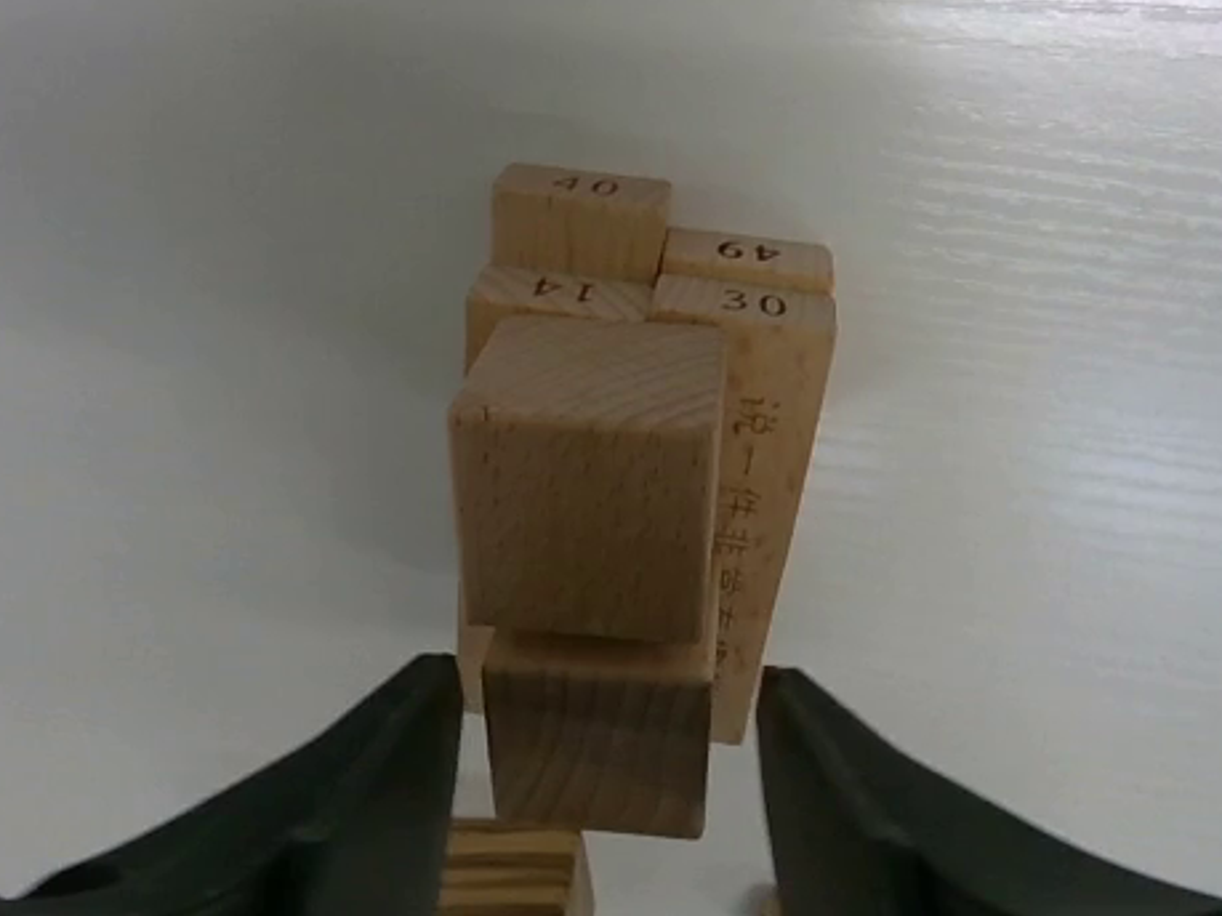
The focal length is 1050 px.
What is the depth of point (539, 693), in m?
0.13
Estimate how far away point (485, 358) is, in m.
0.12
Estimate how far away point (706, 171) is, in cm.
15.3
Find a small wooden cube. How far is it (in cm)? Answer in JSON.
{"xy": [557, 222], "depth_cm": 14.6}
